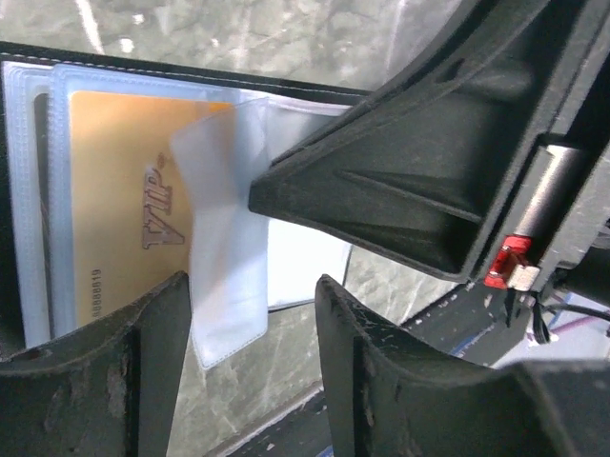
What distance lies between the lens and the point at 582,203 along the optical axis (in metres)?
0.12

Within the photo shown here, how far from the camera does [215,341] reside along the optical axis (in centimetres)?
18.4

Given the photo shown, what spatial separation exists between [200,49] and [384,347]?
114 mm

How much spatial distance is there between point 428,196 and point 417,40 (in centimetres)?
10.7

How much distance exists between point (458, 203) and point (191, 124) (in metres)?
0.09

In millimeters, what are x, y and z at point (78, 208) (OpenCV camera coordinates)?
(-75, -7, 130)

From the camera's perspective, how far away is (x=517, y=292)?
37.1cm

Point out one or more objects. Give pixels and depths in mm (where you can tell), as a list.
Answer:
- tan-orange VIP credit card (121,205): 138 mm
- loose clear sleeve (226,276)

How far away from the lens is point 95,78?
12.0 cm

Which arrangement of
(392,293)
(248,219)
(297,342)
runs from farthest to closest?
1. (392,293)
2. (297,342)
3. (248,219)

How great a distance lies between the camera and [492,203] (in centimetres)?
12.5

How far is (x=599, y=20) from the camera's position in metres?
0.10

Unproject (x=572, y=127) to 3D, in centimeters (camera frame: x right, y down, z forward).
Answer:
(7.2, -2.7, 11.7)

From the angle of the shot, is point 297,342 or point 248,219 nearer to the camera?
point 248,219

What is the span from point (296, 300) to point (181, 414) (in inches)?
3.05

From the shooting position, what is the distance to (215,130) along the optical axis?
147mm

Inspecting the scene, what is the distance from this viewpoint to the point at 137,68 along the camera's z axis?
12.7 cm

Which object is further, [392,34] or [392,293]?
[392,293]
